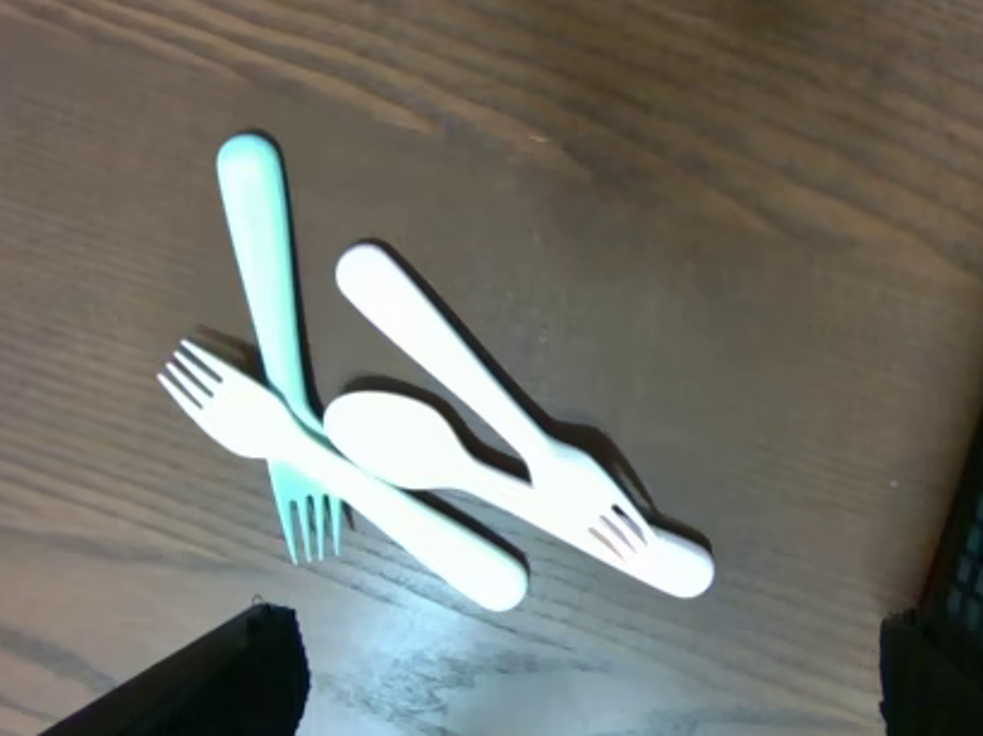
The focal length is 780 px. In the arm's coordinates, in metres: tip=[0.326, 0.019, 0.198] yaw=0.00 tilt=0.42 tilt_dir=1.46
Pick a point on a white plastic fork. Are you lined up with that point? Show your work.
White plastic fork: at (581, 492)
Spot straight below the gripper: (554, 443)
Gap right in the image ≈ 0.010 m
Gap up in the image ≈ -0.018 m
Image right, in the arm's axes = (cos(yaw), sin(yaw)) = (cos(0.00), sin(0.00)) = (1.000, 0.000)
Image up, in the arm's axes = (-sin(yaw), cos(yaw)) = (0.000, 1.000)
Move = gap right × image right + gap up × image up = 0.010 × (1.000, 0.000) + (-0.018) × (0.000, 1.000) = (0.010, -0.018) m
New position = tip + move = (0.326, 0.019) + (0.010, -0.018) = (0.336, 0.001) m
Length of the move = √(0.010² + (-0.018)²) = 0.021 m
Lined up (within 0.02 m)? 0.021 ≥ 0.02, so no
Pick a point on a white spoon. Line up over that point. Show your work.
White spoon: at (394, 435)
Spot straight below the gripper: (554, 443)
Gap right in the image ≈ -0.060 m
Gap up in the image ≈ 0.002 m
Image right, in the arm's axes = (cos(yaw), sin(yaw)) = (cos(0.00), sin(0.00)) = (1.000, 0.000)
Image up, in the arm's axes = (-sin(yaw), cos(yaw)) = (0.000, 1.000)
Move = gap right × image right + gap up × image up = -0.060 × (1.000, 0.000) + 0.002 × (0.000, 1.000) = (-0.060, 0.002) m
New position = tip + move = (0.326, 0.019) + (-0.060, 0.002) = (0.266, 0.021) m
Length of the move = √((-0.060)² + 0.002²) = 0.060 m
Lined up to begin with (within 0.02 m)? 0.060 ≥ 0.02, so no
